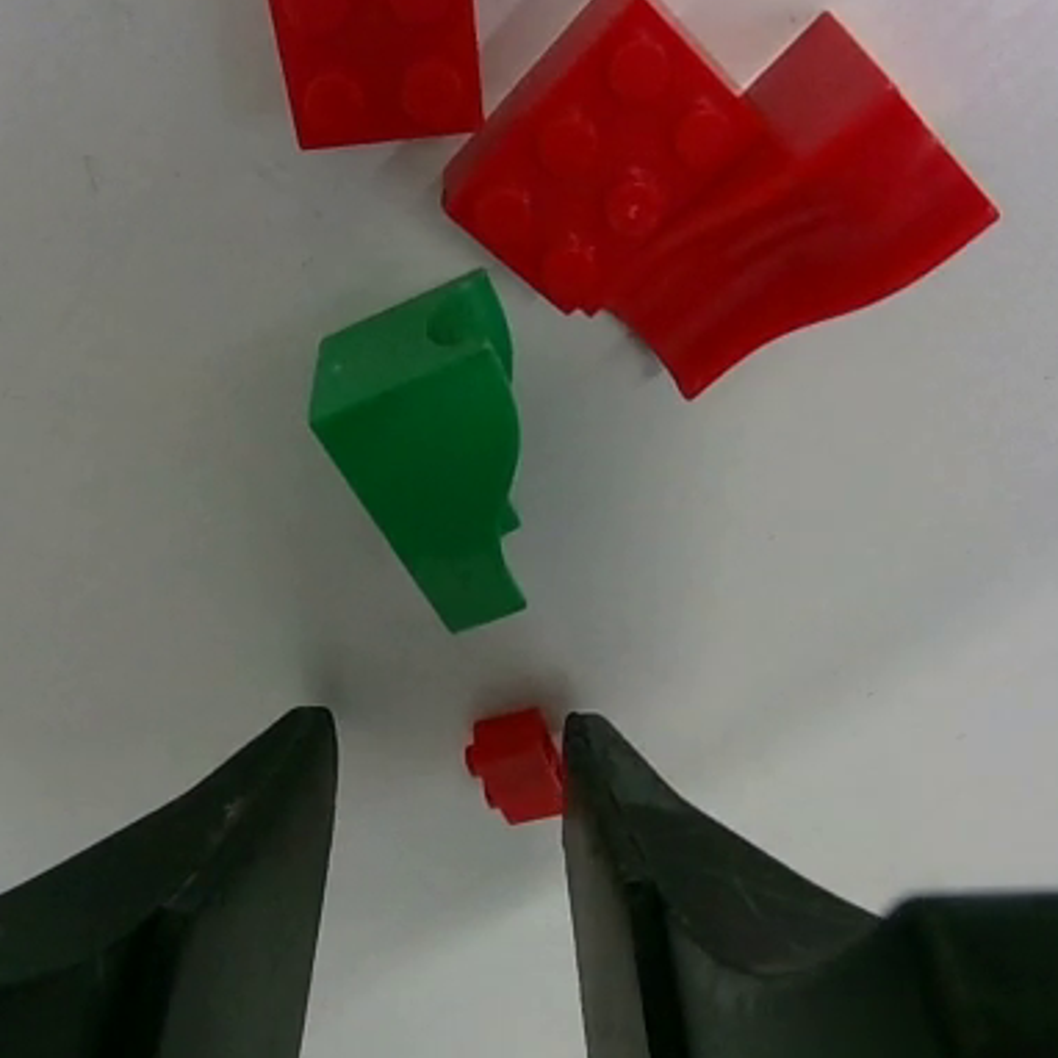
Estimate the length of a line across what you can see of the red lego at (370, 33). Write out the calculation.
Actual span ≈ 1.6 cm
Opposite edges: (278, 42), (474, 25)
Span in pixels = √((474 - 278)² + (42 - 25)²) = 197 px
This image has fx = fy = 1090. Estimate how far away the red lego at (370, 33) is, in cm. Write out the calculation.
Distance = focal length × actual span / span in pixels = 1090 × 1.6 / 197 = 8.9 cm
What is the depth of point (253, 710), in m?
0.156
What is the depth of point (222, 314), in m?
0.113
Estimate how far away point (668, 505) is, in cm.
13.1
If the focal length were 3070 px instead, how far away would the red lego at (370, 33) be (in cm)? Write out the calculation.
Distance = focal length × actual span / span in pixels = 3070 × 1.6 / 197 = 24.9 cm
